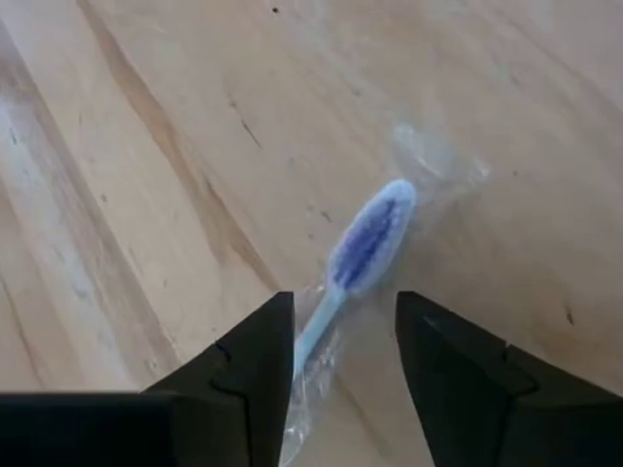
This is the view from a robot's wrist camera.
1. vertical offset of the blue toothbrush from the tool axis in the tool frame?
Up by 1.3cm
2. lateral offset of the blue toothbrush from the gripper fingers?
Right by 0.5cm
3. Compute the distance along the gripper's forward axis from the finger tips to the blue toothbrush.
0.6cm
